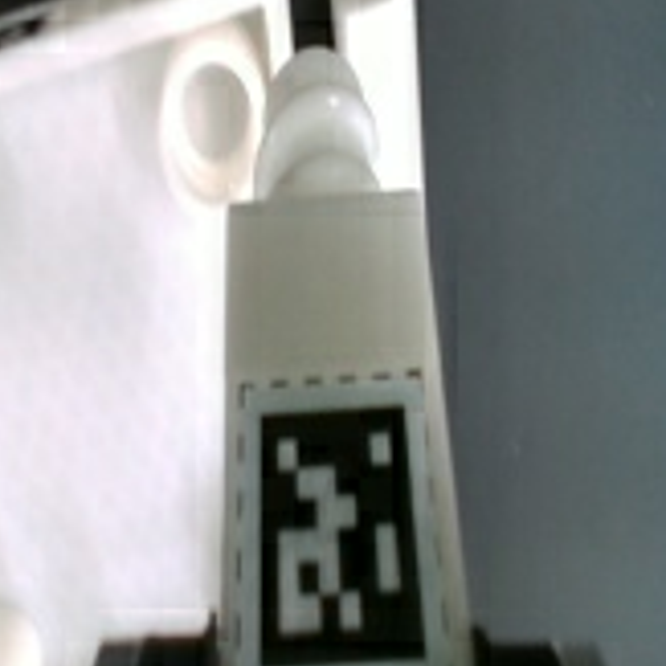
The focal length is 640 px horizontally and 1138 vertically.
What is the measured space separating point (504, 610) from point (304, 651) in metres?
0.250

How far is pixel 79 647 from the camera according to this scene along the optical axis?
0.861 feet

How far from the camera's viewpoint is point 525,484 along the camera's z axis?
0.285 metres

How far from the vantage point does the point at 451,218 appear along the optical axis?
24.4cm

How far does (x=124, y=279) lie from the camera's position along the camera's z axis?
0.225m

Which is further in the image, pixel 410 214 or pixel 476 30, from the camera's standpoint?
pixel 476 30

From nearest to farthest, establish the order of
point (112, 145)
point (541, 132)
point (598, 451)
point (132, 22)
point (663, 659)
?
point (132, 22), point (112, 145), point (541, 132), point (598, 451), point (663, 659)

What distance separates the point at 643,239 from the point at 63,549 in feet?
0.782

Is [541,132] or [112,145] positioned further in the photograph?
[541,132]

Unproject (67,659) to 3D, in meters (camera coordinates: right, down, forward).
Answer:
(-0.110, 0.076, 0.263)

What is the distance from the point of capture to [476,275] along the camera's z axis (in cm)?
25.3

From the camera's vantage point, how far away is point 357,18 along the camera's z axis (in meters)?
0.192

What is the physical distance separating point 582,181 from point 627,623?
0.457 feet

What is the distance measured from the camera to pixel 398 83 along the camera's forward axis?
0.198m

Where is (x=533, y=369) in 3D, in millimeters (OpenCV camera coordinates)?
(82, 8, 269)

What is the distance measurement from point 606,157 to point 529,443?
7.3 centimetres

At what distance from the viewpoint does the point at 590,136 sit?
0.245 meters

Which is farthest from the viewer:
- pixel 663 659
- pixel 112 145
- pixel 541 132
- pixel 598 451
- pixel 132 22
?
pixel 663 659

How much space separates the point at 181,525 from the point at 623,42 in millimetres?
194

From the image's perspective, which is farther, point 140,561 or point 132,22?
point 140,561

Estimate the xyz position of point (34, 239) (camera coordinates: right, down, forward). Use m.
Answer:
(-0.102, -0.018, 0.216)

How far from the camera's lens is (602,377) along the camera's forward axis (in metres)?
0.276

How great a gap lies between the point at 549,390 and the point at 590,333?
20mm
